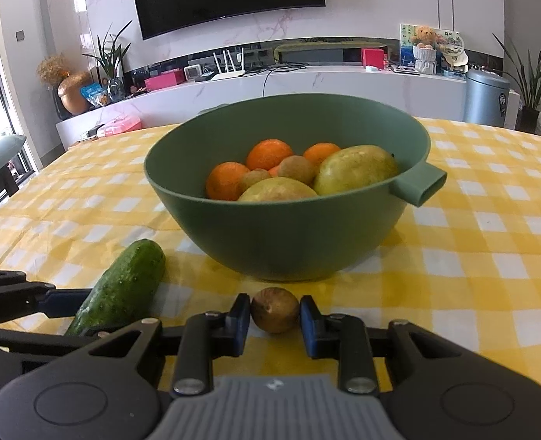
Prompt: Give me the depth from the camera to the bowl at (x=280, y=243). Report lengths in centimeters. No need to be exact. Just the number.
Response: 14

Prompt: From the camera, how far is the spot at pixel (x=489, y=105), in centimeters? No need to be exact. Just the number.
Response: 105

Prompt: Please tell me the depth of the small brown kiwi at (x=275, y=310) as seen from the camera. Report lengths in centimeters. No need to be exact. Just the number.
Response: 13

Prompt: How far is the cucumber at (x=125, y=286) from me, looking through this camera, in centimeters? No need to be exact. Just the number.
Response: 16

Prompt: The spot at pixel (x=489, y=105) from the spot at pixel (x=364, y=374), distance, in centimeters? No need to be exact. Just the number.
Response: 156

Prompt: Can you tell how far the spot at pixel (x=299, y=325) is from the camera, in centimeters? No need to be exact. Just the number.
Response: 16

